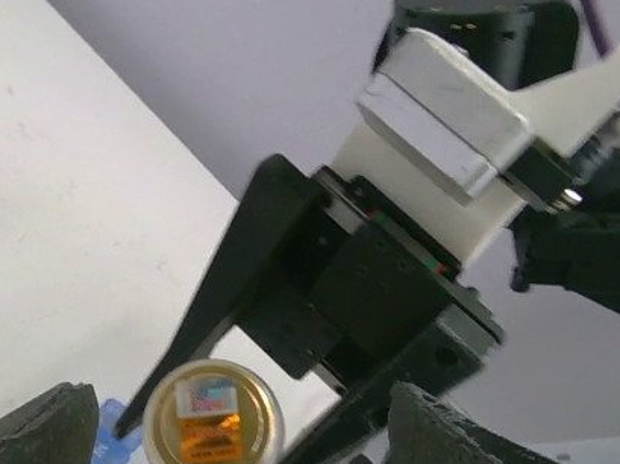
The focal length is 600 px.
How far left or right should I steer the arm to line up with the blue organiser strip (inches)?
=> 3.6 left
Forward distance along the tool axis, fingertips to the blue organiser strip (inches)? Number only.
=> 4.5
